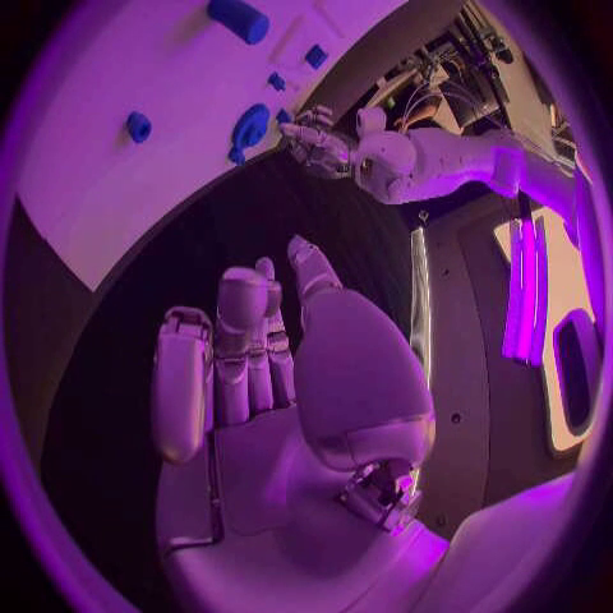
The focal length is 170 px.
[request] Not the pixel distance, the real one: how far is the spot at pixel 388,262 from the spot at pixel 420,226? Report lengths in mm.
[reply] 1360 millimetres
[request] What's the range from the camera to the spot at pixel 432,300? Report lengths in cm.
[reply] 165.3 centimetres
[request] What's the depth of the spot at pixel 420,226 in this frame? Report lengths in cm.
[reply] 222.3 centimetres
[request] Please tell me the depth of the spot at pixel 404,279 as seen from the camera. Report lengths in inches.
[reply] 70.4 inches
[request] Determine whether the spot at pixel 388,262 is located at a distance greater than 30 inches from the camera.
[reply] Yes
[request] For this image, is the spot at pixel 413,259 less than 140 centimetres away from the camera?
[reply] No
